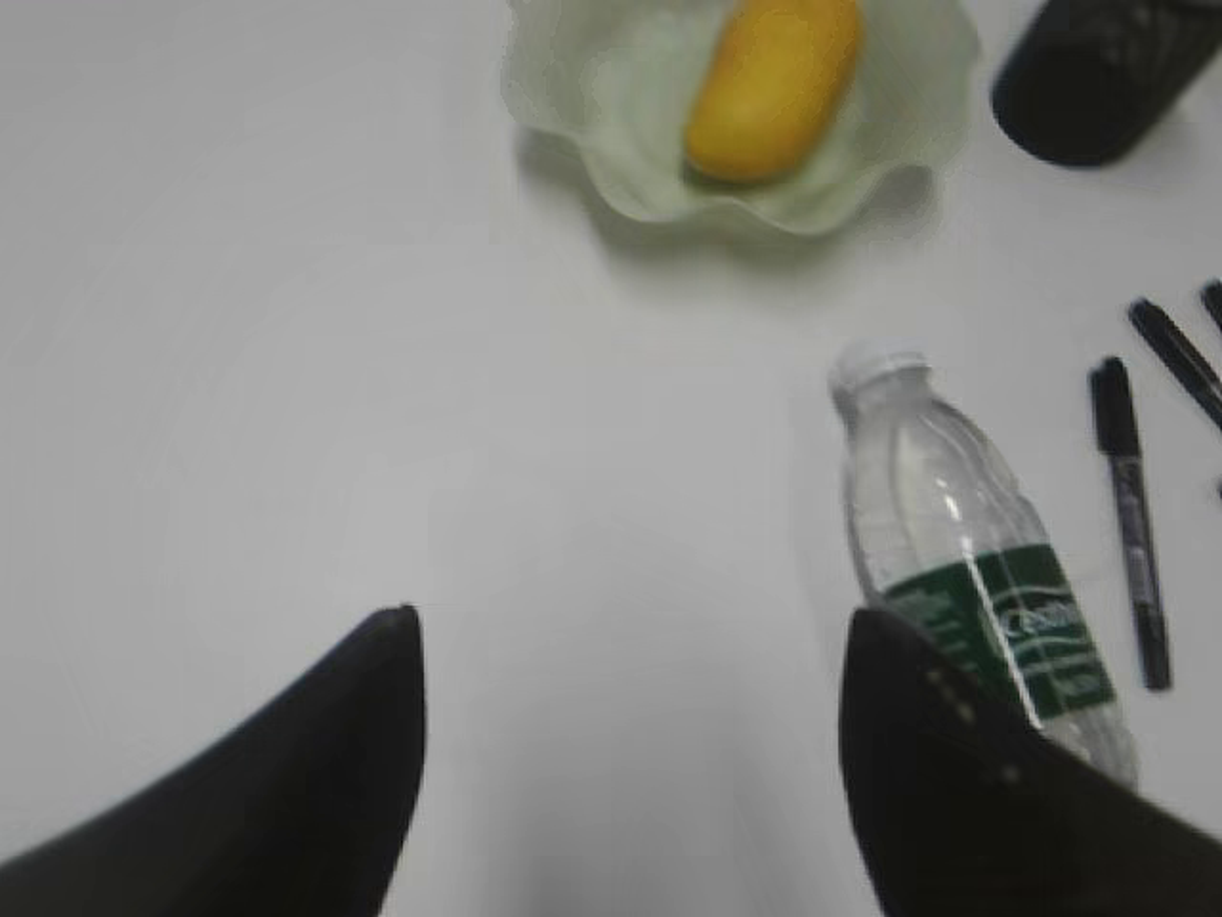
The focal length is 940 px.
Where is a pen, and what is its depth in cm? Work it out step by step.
Position in the image: (1110, 381)
Edges: (1105, 362), (1159, 688)
Apparent size = sqrt((1159 - 1105)^2 + (688 - 362)^2) = 330 px
Actual size: about 13.5 cm
Depth = focal length * actual size / apparent size = 940 * 13.5 / 330 = 38.5 cm
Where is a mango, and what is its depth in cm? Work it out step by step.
Position in the image: (778, 77)
Edges: (710, 61), (835, 109)
Apparent size = sqrt((835 - 710)^2 + (109 - 61)^2) = 134 px
Actual size: about 6.0 cm
Depth = focal length * actual size / apparent size = 940 * 6.0 / 134 = 42.1 cm
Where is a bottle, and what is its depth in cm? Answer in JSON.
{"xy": [951, 553], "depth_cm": 31.8}
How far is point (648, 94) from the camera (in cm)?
46.5
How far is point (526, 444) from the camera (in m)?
0.373
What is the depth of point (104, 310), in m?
0.386
